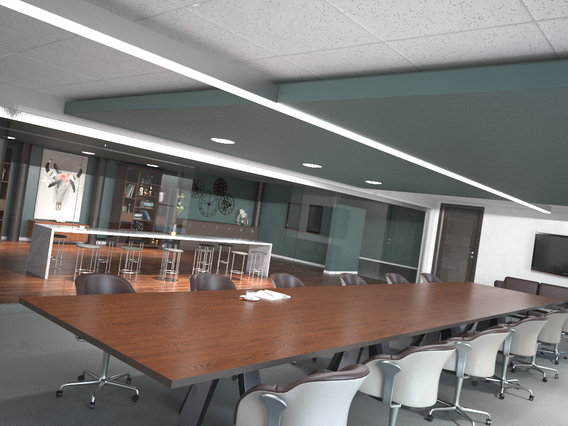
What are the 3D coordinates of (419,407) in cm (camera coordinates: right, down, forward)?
(76, 110, 278)

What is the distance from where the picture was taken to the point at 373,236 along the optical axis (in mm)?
9983

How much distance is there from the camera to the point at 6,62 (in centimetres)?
372

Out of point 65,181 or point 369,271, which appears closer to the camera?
point 65,181

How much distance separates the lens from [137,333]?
7.54 feet

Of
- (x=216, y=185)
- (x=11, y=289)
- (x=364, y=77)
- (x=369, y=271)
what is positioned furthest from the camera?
(x=216, y=185)

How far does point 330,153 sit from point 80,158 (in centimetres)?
265

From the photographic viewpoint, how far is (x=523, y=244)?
1060cm

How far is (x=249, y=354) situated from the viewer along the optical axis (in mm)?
2219

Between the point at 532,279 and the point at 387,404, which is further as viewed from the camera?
the point at 532,279

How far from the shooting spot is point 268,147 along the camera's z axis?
5240 millimetres

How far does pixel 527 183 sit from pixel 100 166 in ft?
15.0

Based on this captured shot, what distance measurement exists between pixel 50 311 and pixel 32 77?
100 inches

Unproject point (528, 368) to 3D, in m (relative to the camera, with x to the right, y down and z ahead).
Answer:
(2.80, 1.78, 5.62)

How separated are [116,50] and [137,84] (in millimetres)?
847

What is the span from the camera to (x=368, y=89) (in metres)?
2.63

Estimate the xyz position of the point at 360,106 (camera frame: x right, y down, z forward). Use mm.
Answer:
(444, -614, 2844)

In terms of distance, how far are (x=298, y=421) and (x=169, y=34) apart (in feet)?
6.43

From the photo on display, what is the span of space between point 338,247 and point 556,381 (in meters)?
4.46

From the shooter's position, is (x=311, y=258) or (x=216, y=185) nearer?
(x=311, y=258)

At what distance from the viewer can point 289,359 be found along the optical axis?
228 centimetres

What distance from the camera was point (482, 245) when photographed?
11.2 m

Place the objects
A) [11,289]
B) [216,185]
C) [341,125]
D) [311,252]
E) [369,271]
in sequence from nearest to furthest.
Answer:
[341,125]
[11,289]
[311,252]
[369,271]
[216,185]
